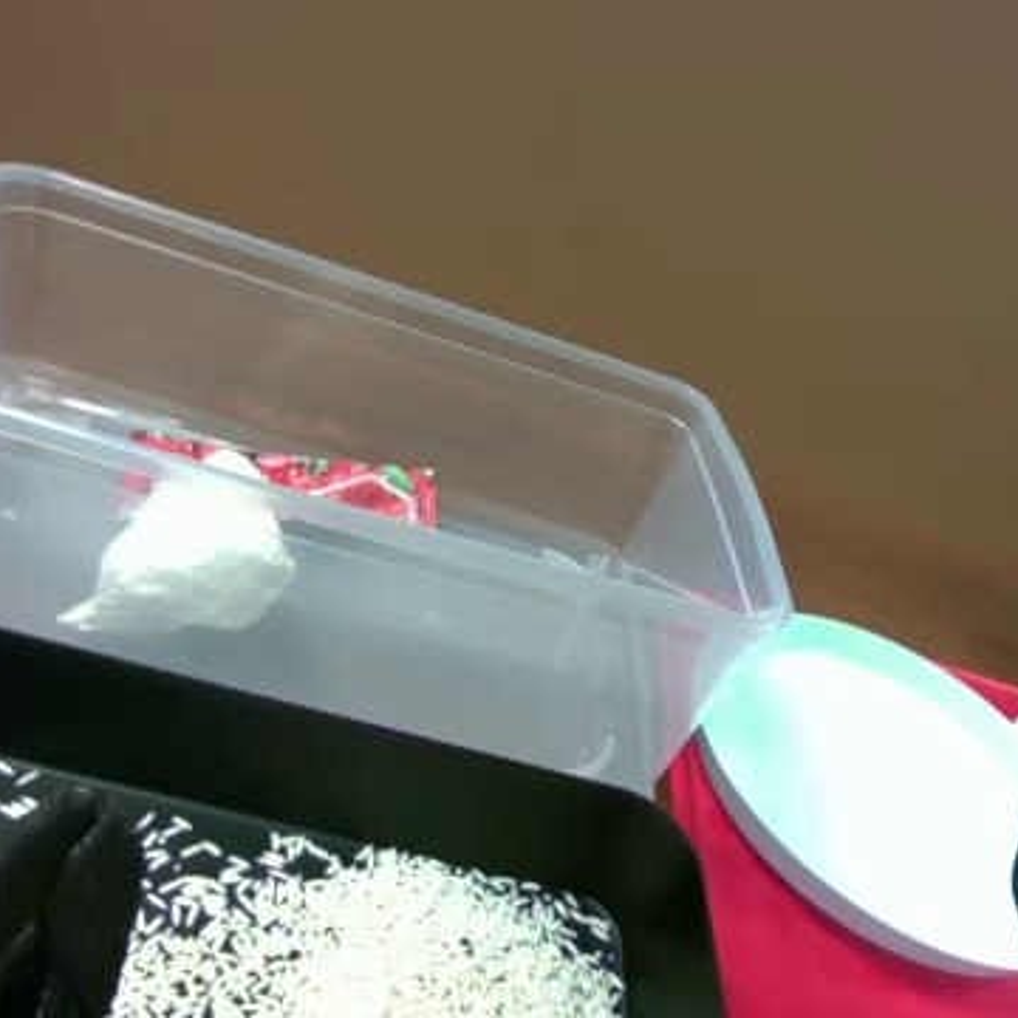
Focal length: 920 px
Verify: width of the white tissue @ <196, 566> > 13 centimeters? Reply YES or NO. NO
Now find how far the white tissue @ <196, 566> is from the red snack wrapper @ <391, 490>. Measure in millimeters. 168 millimeters
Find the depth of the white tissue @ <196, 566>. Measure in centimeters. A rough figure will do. 26 centimeters
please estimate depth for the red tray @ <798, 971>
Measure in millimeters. 301 millimeters
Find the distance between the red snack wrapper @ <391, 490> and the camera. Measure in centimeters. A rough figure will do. 42 centimeters
